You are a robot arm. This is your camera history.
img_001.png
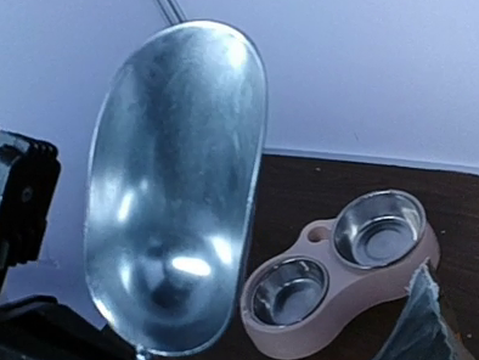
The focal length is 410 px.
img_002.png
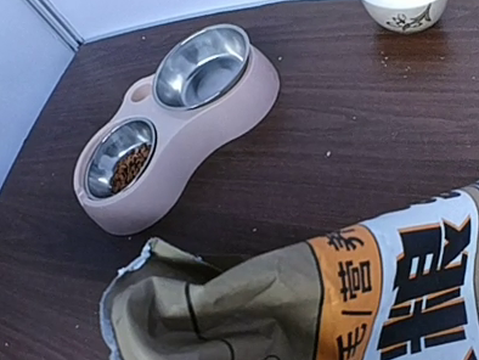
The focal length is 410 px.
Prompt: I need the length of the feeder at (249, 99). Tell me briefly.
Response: Around 0.281 metres, longest side.

